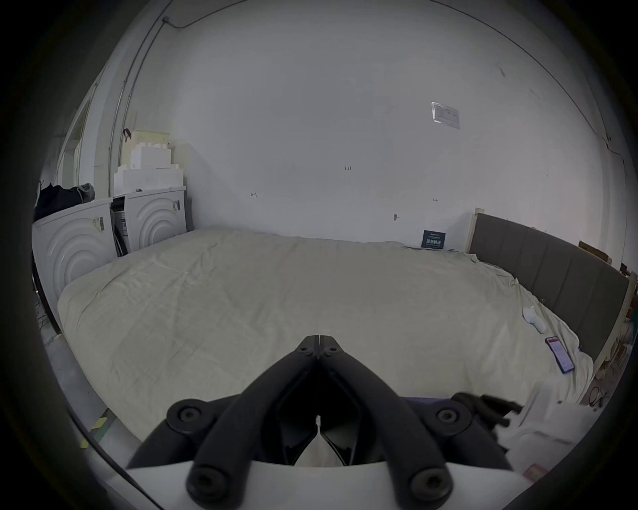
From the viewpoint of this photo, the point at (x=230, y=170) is 120.2 cm away.
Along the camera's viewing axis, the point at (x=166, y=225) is 104.2 cm out.
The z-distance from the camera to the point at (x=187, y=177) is 126.3 cm.
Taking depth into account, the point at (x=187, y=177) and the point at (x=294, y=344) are 163.8 cm apart.
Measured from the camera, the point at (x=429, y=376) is 27.7 cm away.
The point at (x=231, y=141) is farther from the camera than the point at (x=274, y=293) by 59.6 cm.
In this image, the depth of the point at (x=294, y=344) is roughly 35.9 cm.
